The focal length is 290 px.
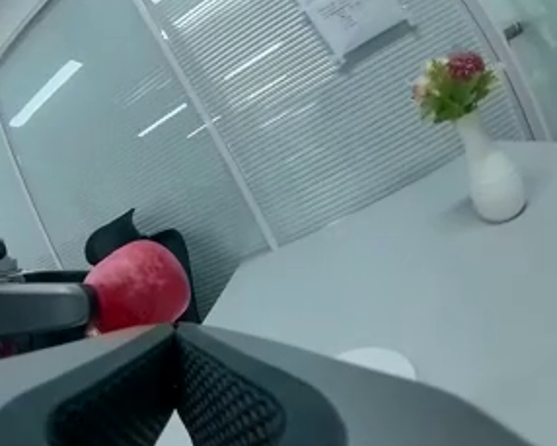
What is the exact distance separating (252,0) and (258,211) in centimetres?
83.7

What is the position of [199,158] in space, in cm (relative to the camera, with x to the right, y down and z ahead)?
(-31.1, -25.9, 113.6)

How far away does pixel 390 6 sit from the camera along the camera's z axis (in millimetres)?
951

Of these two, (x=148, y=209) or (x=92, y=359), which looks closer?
(x=92, y=359)

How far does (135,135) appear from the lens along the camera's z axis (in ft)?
3.694

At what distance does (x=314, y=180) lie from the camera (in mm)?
1127

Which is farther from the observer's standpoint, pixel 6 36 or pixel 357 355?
pixel 6 36

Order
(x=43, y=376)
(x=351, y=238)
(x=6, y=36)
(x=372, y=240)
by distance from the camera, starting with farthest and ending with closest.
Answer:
(x=6, y=36)
(x=351, y=238)
(x=372, y=240)
(x=43, y=376)

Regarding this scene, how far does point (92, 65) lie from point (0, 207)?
1103 millimetres

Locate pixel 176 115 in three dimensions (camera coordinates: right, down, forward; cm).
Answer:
(-40.4, -44.0, 109.8)

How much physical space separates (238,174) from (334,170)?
1.185 ft

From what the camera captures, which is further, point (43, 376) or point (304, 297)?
point (304, 297)

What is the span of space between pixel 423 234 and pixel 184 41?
108.3cm

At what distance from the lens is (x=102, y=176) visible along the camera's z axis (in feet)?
3.874

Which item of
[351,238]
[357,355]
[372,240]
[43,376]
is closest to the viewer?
[43,376]

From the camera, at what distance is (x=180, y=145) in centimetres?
112.8

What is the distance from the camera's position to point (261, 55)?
1025 millimetres

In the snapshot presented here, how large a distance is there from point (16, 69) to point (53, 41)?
1.075ft

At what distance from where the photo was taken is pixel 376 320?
1.608 ft

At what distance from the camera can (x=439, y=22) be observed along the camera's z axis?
0.958 metres

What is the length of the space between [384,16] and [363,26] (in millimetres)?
93

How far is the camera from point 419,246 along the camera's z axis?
63.7 cm

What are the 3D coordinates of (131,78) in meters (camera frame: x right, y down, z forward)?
(-0.612, -0.630, 1.065)
